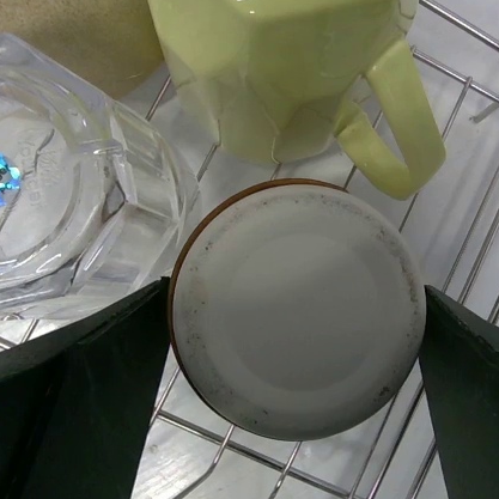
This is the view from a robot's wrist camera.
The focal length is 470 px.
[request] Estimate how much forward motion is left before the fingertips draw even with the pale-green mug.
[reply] 1.7 centimetres
